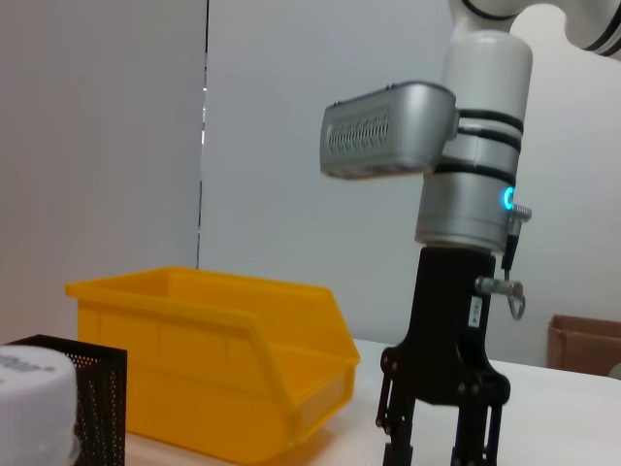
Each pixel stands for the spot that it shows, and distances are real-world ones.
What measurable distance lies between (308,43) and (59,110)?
378 mm

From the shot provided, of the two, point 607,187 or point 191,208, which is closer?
point 191,208

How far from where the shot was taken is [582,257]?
7.683 feet

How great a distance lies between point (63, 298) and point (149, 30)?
1.161 ft

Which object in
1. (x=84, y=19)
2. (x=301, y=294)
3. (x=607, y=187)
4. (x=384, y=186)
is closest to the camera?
(x=301, y=294)

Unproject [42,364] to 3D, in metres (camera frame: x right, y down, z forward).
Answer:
(-0.054, 0.027, 0.123)

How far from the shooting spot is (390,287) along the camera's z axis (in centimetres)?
84.8

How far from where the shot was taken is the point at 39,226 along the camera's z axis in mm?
607

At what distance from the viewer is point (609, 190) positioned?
7.517 ft

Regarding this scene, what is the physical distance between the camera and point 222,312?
432 mm

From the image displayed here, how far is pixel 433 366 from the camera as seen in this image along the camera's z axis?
35.4 cm

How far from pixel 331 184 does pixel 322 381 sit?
1.414ft

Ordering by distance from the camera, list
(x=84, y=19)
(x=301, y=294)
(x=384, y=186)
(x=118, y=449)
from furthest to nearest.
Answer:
(x=384, y=186) > (x=84, y=19) > (x=301, y=294) > (x=118, y=449)

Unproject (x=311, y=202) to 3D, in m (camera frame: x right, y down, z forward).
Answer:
(0.012, -0.049, 0.868)

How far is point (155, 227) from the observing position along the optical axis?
80.3 centimetres

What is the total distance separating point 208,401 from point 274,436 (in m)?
0.059

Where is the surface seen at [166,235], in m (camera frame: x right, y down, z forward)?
(-0.193, 0.000, 0.831)

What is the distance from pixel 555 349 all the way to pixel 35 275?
2.203 metres

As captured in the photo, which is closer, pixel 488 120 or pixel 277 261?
pixel 488 120

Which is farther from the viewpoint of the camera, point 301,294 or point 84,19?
point 84,19

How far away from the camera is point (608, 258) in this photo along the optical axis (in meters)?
2.318

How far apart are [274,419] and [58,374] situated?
1.073 ft

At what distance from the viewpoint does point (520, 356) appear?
243.9 cm
